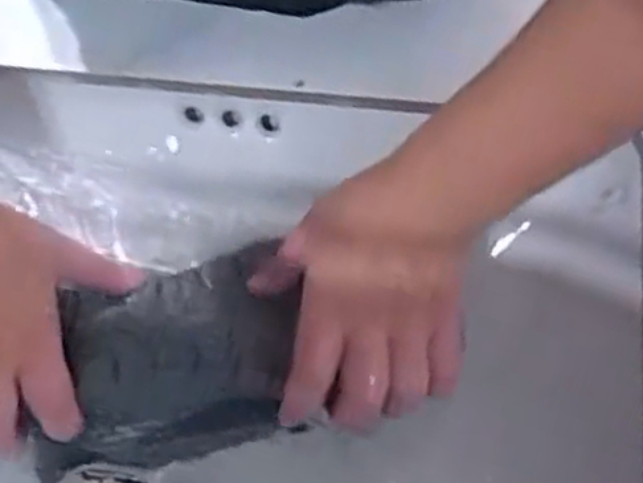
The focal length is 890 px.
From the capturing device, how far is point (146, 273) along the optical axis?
523 millimetres

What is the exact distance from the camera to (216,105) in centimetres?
50.7

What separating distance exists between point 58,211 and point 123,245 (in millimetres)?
42

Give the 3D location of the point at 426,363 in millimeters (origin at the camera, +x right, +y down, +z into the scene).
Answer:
(53, 62, 446)

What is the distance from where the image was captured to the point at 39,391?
444 mm

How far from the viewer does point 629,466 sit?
16.21 inches

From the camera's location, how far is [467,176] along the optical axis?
0.420 m

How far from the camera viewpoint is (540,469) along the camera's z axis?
455 millimetres

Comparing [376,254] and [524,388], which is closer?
[376,254]

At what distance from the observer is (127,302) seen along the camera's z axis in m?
0.517

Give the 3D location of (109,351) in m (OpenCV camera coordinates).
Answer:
(-0.119, 0.061, 0.488)

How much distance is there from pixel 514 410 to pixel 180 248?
214 millimetres

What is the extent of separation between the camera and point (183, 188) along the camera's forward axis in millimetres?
523

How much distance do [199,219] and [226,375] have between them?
109mm

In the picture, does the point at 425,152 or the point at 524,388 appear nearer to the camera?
the point at 425,152

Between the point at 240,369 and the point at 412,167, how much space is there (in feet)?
0.444

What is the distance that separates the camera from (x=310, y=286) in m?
0.453

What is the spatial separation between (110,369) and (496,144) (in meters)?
0.237

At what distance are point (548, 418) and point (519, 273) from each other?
0.089 metres

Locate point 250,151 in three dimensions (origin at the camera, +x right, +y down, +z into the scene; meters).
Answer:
(-0.041, -0.050, 0.517)
